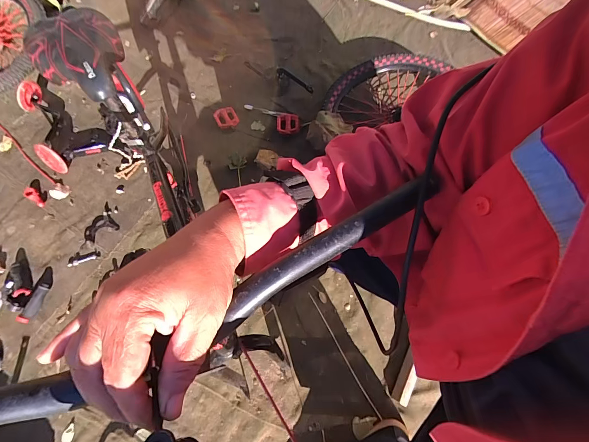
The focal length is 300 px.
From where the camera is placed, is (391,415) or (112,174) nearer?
(391,415)

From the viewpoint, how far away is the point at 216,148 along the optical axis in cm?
101.4

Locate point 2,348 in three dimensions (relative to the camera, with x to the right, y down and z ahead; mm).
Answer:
(-763, 332, 763)

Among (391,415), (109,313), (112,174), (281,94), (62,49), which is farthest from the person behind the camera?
(281,94)

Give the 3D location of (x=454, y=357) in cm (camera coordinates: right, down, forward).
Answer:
(12.9, 11.0, 25.2)

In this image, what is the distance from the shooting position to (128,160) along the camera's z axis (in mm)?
974

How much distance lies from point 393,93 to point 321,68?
265 millimetres

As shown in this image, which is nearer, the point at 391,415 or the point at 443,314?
the point at 443,314

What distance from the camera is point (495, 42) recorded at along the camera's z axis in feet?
3.32

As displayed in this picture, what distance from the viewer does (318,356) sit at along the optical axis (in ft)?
2.50

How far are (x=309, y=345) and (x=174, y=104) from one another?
99.1cm

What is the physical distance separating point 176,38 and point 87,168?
0.66 m

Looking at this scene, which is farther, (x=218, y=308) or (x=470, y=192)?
(x=470, y=192)

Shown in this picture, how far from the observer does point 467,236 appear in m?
0.23

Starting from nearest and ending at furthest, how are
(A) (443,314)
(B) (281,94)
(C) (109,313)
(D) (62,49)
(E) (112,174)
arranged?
(C) (109,313), (A) (443,314), (D) (62,49), (E) (112,174), (B) (281,94)

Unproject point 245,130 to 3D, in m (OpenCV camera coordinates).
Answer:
(-0.174, -0.317, 1.027)

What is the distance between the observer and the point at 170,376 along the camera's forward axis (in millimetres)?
188

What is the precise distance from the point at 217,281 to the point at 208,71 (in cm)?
115.8

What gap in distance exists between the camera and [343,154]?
0.29 m

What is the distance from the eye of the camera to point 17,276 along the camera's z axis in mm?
810

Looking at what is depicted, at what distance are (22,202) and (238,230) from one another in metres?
1.08

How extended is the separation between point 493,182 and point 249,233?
0.18 m

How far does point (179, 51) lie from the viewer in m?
1.20
